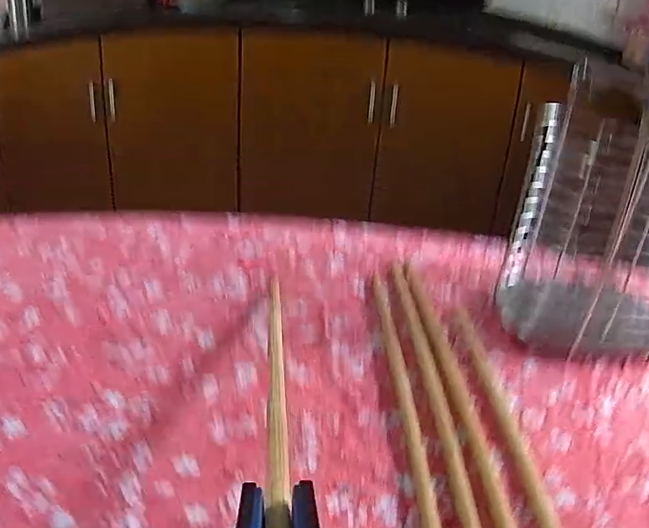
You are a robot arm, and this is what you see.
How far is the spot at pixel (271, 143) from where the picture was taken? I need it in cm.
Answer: 141.6 centimetres
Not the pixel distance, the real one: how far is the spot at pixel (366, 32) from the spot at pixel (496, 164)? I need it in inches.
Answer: 20.7 inches
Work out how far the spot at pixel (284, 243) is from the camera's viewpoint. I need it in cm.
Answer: 38.6 centimetres
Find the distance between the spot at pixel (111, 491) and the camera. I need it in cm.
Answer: 18.6 centimetres
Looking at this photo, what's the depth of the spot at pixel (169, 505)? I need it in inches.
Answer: 7.3 inches
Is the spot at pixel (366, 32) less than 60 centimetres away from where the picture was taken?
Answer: no
